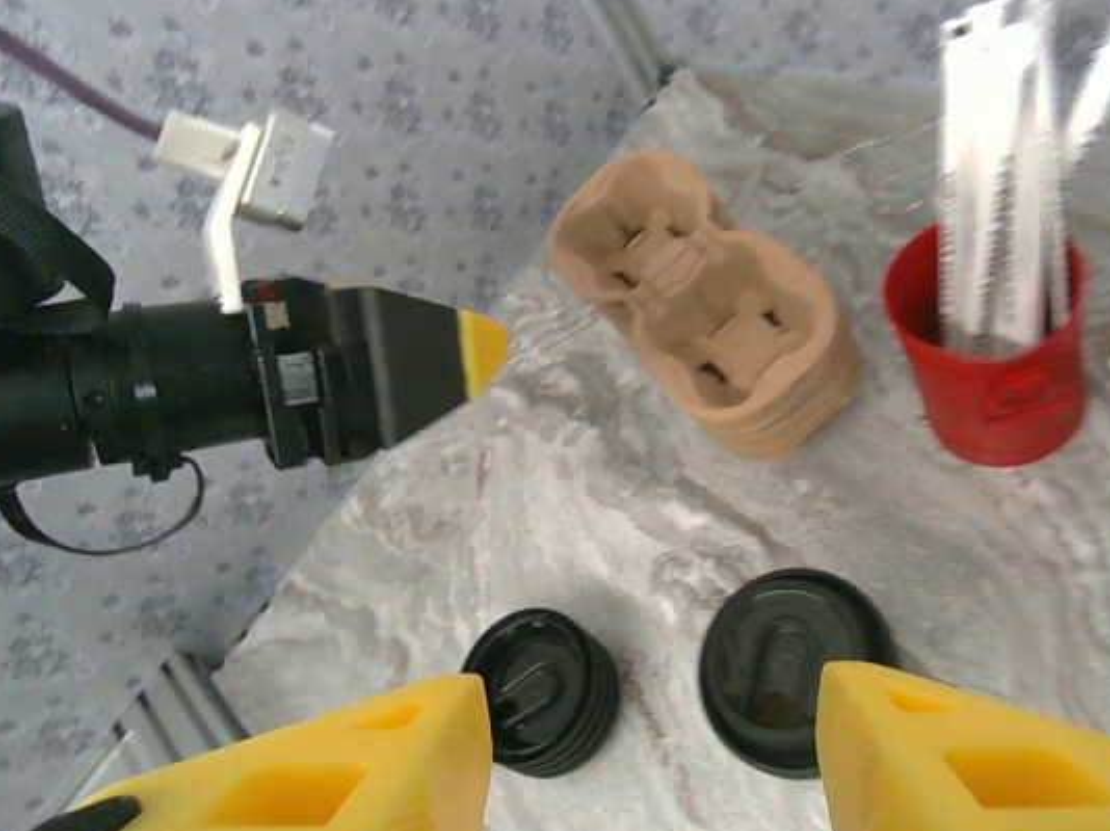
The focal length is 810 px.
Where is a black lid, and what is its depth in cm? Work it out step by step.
Pixel: (795, 620)
Edges: (730, 747), (846, 582)
Span in pixels = √((846 - 730)² + (747 - 582)²) = 202 px
Actual span ≈ 8.5 cm
Depth = focal length × actual span / span in pixels = 810 × 8.5 / 202 = 34.1 cm
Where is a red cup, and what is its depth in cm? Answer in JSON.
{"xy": [1002, 412], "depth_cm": 41.4}
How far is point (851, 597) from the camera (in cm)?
35.0
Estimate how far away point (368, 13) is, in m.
0.649
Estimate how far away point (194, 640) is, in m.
0.720
